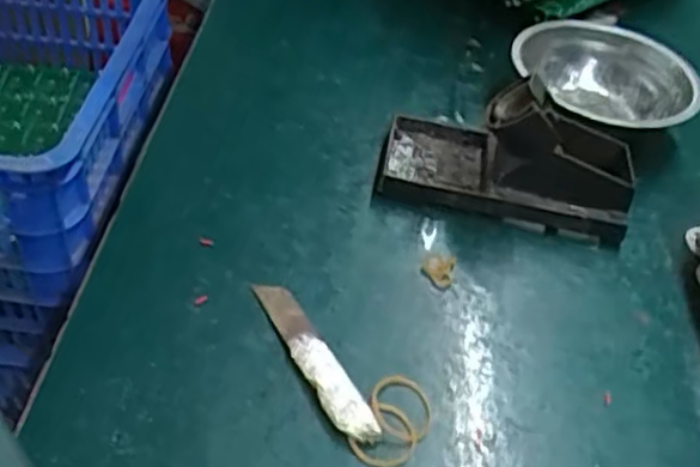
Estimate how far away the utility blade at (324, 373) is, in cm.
37.1
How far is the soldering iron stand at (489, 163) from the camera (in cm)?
46.2
